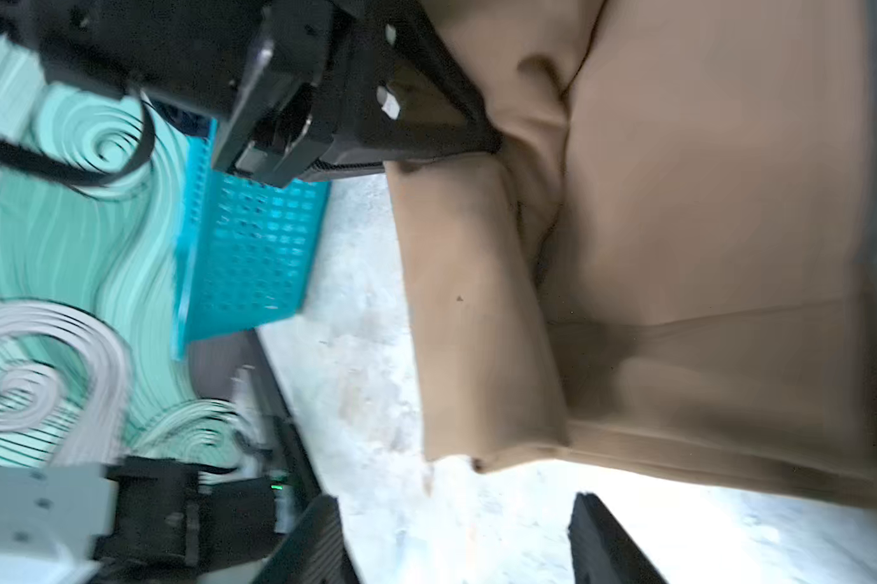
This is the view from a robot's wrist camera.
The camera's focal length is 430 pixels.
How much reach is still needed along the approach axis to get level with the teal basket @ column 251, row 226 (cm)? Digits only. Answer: 27.4
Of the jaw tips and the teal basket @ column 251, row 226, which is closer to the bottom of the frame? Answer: the jaw tips
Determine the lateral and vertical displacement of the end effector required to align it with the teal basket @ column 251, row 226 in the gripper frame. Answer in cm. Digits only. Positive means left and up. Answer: (16.2, -3.8)
